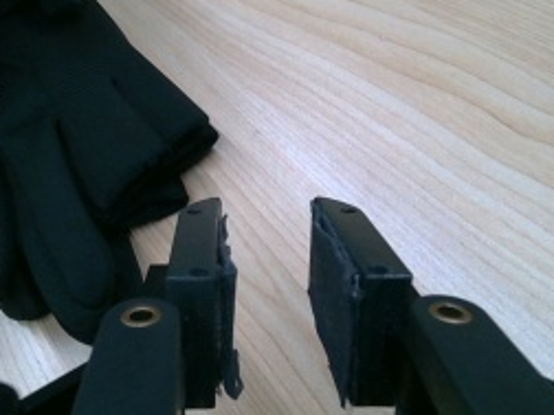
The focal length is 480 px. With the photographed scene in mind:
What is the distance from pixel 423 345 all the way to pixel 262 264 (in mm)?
96

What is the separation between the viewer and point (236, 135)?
0.627ft

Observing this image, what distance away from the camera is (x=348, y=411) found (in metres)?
0.14

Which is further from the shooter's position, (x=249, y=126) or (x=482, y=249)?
(x=249, y=126)

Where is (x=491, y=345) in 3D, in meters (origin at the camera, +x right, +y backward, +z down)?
(0.028, -0.065, 0.018)

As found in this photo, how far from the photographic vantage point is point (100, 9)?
22.6cm

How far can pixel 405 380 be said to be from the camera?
0.245ft

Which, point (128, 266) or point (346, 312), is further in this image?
point (128, 266)

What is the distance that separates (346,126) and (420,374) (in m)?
0.13

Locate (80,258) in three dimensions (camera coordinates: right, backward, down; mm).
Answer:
(-63, -147, 16)

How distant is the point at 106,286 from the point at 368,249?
0.09m

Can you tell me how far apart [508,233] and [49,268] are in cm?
14.8

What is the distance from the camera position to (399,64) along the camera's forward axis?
20.5cm

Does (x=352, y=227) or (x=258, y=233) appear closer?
(x=352, y=227)

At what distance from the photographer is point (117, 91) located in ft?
0.62

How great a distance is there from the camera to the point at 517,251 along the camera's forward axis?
0.519 feet

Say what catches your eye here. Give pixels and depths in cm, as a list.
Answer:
- glove (27, 139): 17.5 cm

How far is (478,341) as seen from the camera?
0.07 metres
